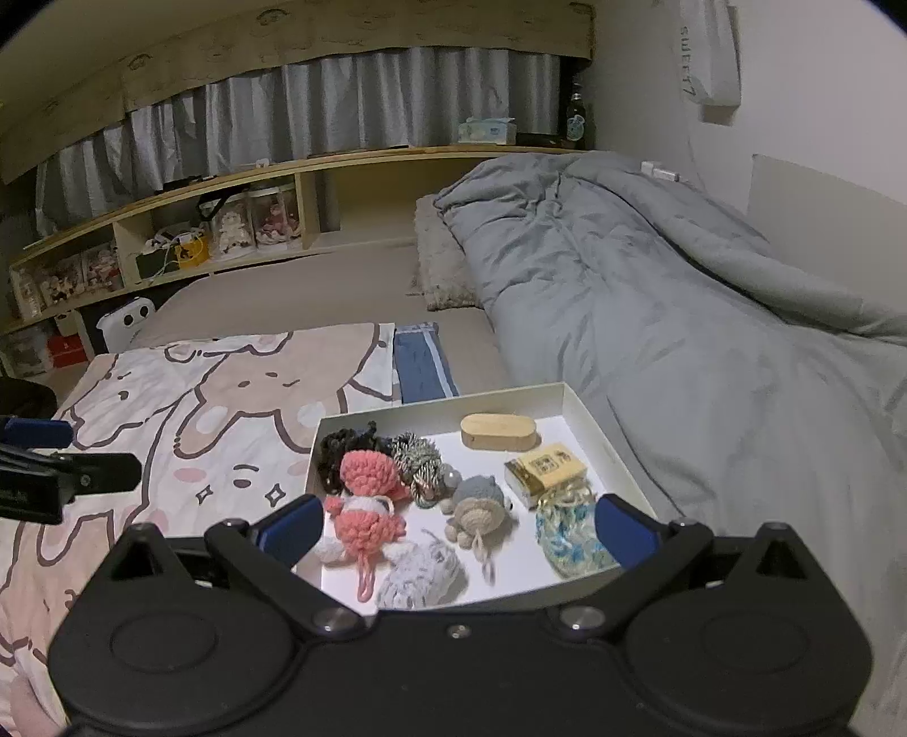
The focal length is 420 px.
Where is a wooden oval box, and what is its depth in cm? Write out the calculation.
Pixel: (499, 432)
Edge pixels: (460, 431), (537, 433)
Size in pixels = sqrt((537 - 460)**2 + (433 - 431)**2) = 77 px
Actual size ~ 9.2 cm
Depth = focal length * actual size / size in pixels = 420 * 9.2 / 77 = 50.2 cm
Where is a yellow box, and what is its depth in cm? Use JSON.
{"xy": [546, 470], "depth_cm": 42.9}
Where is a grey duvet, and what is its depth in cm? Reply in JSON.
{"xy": [681, 317], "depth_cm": 48.1}
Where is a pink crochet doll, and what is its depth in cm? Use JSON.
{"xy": [368, 505], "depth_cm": 37.8}
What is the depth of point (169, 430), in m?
0.54
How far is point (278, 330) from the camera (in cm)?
83.0
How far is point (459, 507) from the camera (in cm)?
37.8
